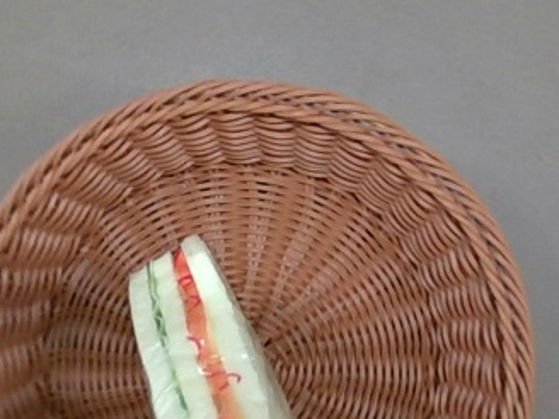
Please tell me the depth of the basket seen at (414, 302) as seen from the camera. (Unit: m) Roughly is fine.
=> The depth is 0.37 m.
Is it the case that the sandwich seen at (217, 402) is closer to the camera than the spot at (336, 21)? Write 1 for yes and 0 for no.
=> 1
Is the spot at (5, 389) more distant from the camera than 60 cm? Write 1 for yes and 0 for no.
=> 0
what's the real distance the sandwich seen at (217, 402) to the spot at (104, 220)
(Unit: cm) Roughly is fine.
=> The distance is about 13 cm.
